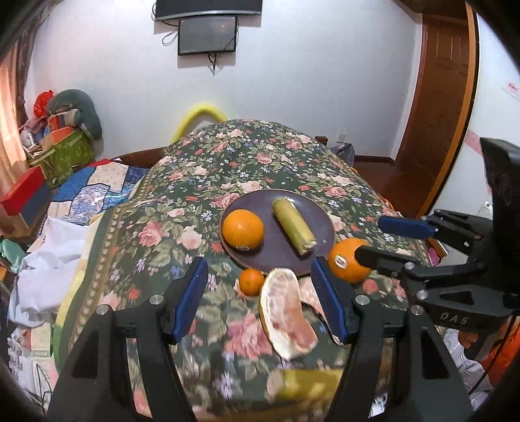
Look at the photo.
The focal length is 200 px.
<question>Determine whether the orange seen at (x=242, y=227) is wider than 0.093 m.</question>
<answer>No.</answer>
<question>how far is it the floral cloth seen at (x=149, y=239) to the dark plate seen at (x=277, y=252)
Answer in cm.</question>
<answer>About 20.7 cm.</answer>
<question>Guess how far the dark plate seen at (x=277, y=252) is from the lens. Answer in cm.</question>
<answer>About 30.6 cm.</answer>
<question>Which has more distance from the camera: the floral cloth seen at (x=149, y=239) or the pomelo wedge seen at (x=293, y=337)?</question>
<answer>The floral cloth.</answer>
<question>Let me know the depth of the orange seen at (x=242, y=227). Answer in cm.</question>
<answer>About 27.8 cm.</answer>
